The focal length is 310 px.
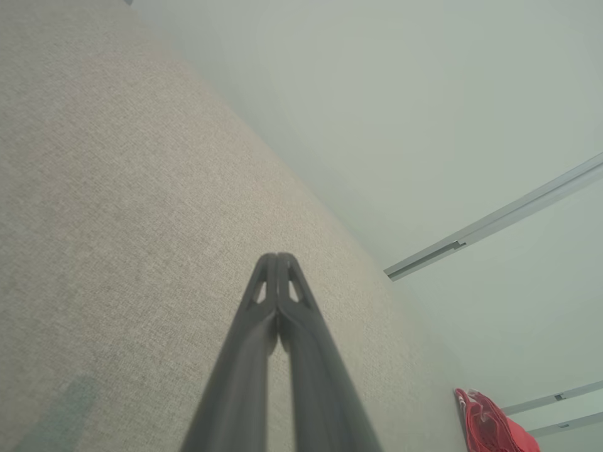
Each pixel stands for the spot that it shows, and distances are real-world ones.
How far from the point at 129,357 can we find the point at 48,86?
0.634 ft

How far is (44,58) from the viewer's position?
0.21 metres

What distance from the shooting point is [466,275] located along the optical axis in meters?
0.99

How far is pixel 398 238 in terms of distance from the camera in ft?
3.06

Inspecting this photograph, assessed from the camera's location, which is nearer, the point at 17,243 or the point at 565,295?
the point at 17,243

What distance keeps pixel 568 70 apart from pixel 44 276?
36.88 inches

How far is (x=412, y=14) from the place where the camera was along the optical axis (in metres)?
0.64

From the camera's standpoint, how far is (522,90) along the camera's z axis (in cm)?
70.1

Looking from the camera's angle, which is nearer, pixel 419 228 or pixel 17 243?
pixel 17 243

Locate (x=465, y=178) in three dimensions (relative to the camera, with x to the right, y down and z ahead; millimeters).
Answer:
(425, -123, 824)

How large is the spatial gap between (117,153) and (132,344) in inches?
5.40

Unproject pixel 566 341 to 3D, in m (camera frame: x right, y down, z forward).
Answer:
(0.949, 0.416, 1.097)

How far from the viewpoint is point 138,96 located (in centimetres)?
27.3

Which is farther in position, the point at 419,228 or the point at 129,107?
the point at 419,228

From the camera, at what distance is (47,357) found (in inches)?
5.05

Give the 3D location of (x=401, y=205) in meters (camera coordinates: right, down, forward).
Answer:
(0.277, -0.056, 0.876)

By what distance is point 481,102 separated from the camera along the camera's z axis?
723 mm

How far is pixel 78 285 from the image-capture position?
15.2 centimetres

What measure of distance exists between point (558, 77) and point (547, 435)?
137.8 cm

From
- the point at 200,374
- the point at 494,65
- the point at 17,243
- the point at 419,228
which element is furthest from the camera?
the point at 419,228

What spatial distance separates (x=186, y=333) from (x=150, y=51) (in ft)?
1.06

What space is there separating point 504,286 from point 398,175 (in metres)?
0.54

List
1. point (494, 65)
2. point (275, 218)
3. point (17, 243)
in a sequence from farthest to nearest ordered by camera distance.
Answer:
point (494, 65) > point (275, 218) > point (17, 243)
